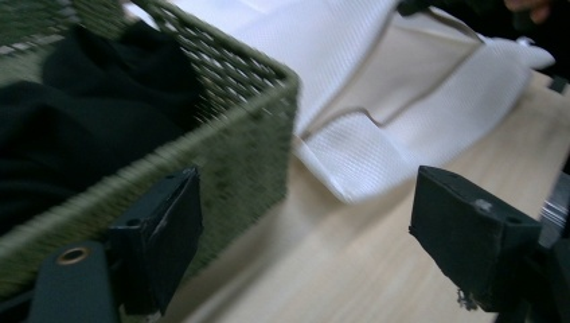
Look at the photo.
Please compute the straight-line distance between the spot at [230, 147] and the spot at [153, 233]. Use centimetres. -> That's roughly 8.4 cm.
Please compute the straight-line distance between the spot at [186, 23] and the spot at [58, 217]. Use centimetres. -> That's roughly 16.8 cm.
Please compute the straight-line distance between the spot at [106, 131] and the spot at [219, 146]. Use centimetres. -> That's roughly 7.1 cm.
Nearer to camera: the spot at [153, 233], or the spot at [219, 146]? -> The spot at [153, 233] is nearer.
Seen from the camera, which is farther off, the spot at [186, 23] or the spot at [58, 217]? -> My answer is the spot at [186, 23].
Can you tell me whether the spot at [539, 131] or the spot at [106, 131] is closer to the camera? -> The closer one is the spot at [106, 131].
